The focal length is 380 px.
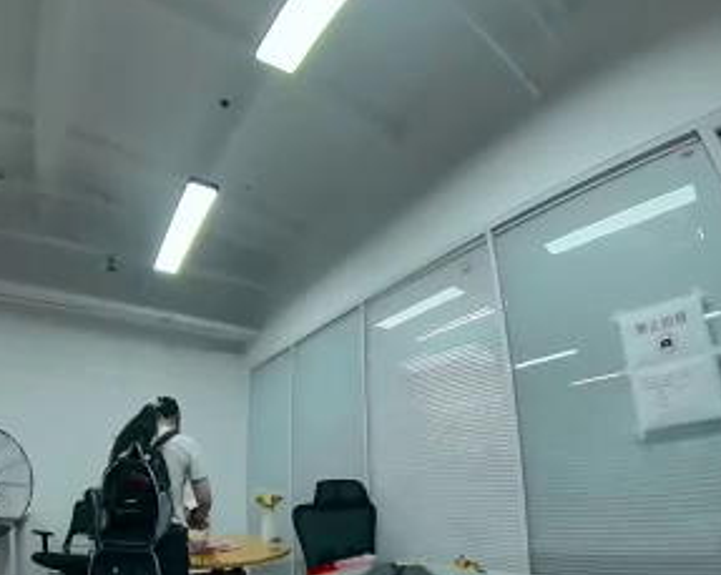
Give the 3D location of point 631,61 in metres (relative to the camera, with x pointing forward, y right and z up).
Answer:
(1.488, 1.222, 1.141)

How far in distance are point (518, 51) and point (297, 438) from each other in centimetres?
307.6

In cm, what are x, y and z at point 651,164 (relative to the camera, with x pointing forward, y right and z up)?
(131.3, 115.2, 56.0)

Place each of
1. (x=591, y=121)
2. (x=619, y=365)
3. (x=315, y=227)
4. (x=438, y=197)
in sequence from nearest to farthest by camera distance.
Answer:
(x=619, y=365)
(x=591, y=121)
(x=438, y=197)
(x=315, y=227)

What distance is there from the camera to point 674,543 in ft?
2.68

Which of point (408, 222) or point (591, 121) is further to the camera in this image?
point (408, 222)

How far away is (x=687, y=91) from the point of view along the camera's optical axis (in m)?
1.24

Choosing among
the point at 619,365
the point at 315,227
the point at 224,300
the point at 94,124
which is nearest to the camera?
the point at 619,365

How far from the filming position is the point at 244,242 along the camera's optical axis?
12.692 feet

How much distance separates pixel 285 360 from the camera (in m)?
3.35

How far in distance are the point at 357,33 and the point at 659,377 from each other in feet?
7.72

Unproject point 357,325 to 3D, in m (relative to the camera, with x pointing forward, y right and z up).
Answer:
(2.602, -0.019, -0.256)

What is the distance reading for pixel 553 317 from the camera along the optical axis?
1484 mm

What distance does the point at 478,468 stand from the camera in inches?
60.20

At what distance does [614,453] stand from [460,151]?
1.83 meters

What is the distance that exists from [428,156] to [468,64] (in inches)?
24.88

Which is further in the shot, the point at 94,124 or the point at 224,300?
the point at 224,300

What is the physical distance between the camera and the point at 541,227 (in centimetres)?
166.3

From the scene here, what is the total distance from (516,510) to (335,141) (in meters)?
2.68

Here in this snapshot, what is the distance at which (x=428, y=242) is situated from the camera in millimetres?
2239

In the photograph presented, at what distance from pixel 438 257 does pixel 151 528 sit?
1.93m

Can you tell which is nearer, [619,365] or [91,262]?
[619,365]

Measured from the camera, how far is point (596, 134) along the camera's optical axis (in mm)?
1549
